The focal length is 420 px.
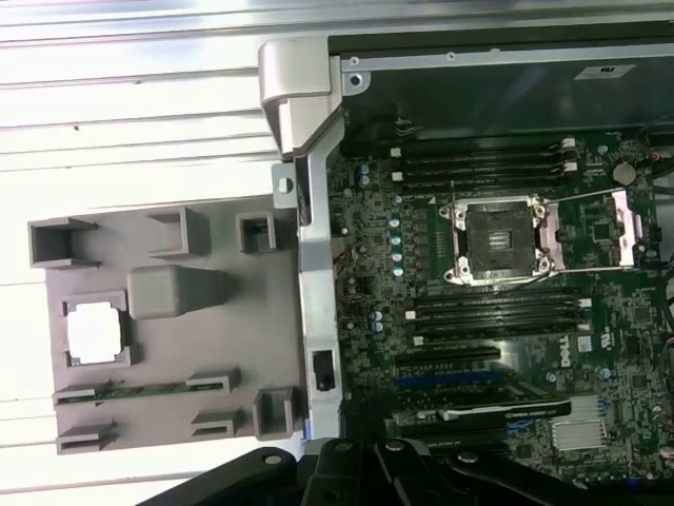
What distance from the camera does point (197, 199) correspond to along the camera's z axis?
1.231 ft

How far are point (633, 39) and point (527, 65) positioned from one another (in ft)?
0.18

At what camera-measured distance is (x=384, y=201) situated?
36.3cm

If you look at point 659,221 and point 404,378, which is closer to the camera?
point 404,378

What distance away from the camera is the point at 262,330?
36.6 centimetres

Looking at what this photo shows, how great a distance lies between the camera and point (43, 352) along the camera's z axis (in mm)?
366

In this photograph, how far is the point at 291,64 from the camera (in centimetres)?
21.1

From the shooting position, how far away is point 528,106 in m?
0.31

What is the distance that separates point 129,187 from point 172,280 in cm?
19.0

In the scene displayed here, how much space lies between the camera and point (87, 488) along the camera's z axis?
1.197 feet

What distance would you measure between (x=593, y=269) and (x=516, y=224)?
3.11 inches

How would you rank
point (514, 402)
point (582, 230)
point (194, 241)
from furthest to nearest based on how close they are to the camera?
point (582, 230)
point (194, 241)
point (514, 402)

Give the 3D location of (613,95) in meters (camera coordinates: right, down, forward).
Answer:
(0.198, -0.117, 0.294)

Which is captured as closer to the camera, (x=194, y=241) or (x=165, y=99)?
(x=194, y=241)

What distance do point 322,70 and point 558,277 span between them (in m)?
0.28

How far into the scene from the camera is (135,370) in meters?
0.36

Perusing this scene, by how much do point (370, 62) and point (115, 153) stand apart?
0.892 ft

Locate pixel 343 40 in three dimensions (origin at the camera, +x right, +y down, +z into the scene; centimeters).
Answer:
(0.4, -11.1, 21.1)

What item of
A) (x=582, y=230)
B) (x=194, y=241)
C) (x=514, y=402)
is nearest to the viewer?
(x=514, y=402)

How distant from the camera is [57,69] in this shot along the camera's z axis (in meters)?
0.38

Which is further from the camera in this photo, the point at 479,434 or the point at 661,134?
the point at 661,134

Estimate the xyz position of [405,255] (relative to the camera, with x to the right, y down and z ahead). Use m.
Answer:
(0.061, -0.003, 0.361)

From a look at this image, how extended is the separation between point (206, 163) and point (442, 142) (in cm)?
21.1
